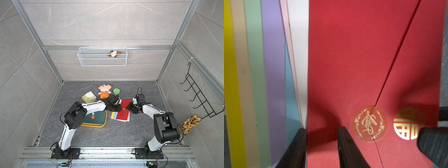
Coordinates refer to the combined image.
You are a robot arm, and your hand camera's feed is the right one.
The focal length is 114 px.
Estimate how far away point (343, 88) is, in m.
0.095
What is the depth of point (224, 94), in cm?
7.4
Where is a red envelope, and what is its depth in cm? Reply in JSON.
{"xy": [354, 43], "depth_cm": 9.3}
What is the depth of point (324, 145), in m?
0.095
